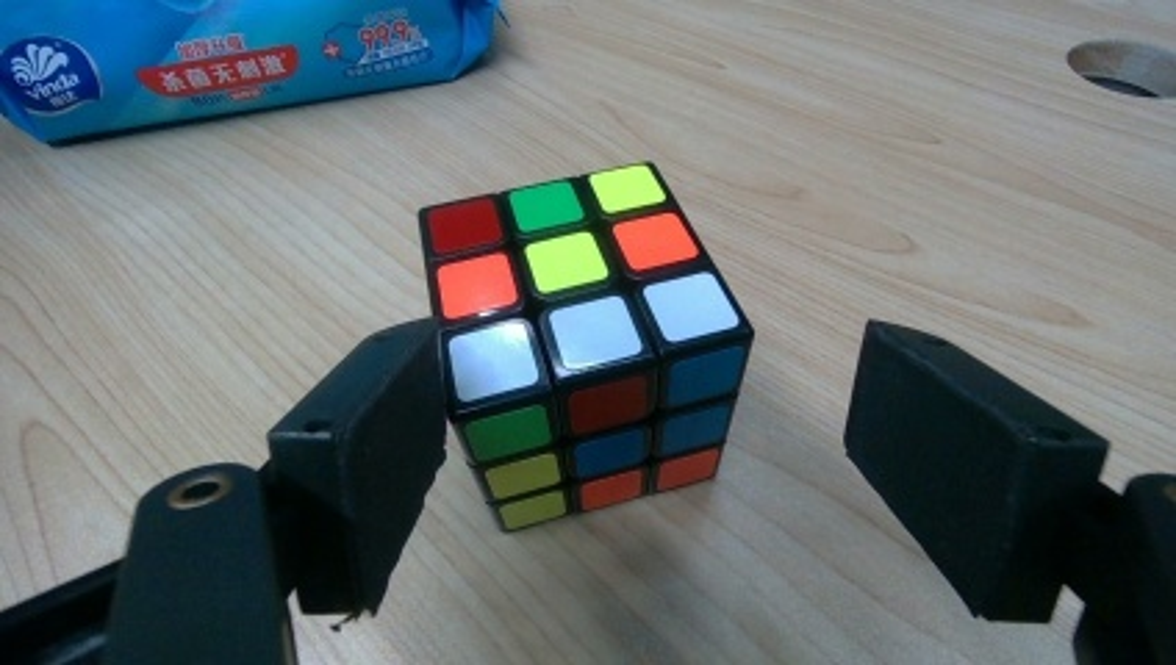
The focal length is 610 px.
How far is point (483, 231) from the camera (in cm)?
10.7
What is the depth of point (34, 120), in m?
0.241
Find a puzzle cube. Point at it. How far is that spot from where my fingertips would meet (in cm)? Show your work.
Where the fingertips would meet: pixel (634, 367), depth ≈ 11.2 cm
Puzzle cube: pixel (583, 339), depth ≈ 9.0 cm
Forward = object depth - fingertip depth = 9.0 - 11.2 = -2.2 cm
Right of the fingertips ≈ -0.9 cm
Down from the fingertips ≈ -0.5 cm
Distance = sqrt(forward^2 + right^2 + down^2) = sqrt((-2.2)^2 + (-0.9)^2 + (-0.5)^2) = 2.4 cm
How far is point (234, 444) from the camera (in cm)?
16.2
